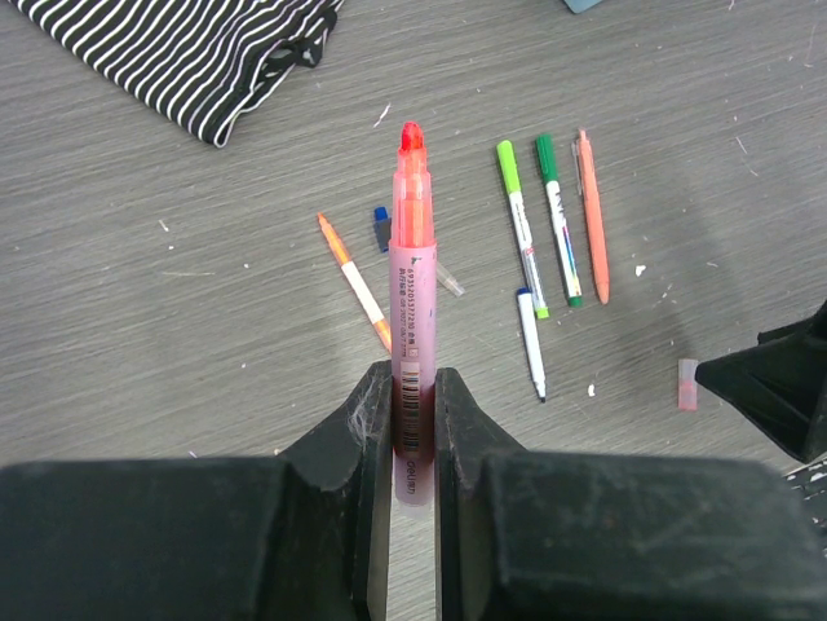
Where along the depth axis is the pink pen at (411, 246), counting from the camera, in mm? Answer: The pink pen at (411, 246) sits about 110 millimeters away.
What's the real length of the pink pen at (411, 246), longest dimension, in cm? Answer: Estimated 9.4 centimeters.
